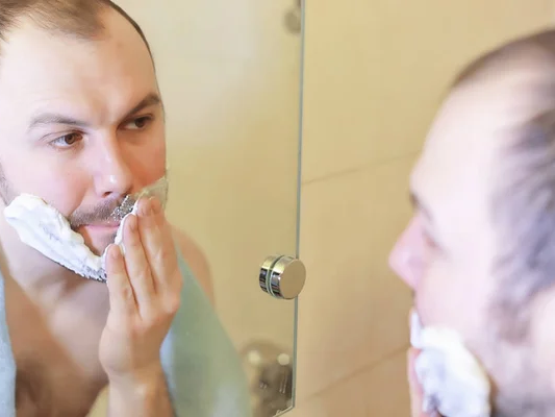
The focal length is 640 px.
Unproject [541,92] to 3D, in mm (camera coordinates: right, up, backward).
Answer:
(172, 76, -414)

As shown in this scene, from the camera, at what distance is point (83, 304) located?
1.67 ft

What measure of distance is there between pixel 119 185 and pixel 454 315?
27 centimetres

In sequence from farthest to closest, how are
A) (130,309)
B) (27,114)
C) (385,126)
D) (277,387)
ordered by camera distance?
(385,126)
(277,387)
(130,309)
(27,114)

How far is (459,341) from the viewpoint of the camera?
1.57 feet

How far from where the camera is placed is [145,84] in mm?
504

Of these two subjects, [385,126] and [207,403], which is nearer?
[207,403]

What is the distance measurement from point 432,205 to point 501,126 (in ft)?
0.26

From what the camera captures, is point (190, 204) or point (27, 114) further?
point (190, 204)

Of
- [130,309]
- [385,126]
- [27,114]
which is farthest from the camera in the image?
[385,126]

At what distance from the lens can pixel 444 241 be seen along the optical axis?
1.55 feet

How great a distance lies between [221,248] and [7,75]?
28 cm

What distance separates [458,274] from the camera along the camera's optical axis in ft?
1.54

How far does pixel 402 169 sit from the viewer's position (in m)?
0.95

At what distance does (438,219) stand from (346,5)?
41 centimetres

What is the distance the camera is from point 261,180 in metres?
0.68

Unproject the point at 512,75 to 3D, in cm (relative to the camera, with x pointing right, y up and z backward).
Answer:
(16, 9, -43)

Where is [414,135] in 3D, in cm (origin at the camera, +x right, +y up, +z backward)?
(20, 11, -94)

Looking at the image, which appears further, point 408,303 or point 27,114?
point 408,303

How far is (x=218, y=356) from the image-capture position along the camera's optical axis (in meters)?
0.65

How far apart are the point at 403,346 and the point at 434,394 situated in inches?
21.7

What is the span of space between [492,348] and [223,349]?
29 centimetres

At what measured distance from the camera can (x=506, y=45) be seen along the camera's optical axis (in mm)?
467
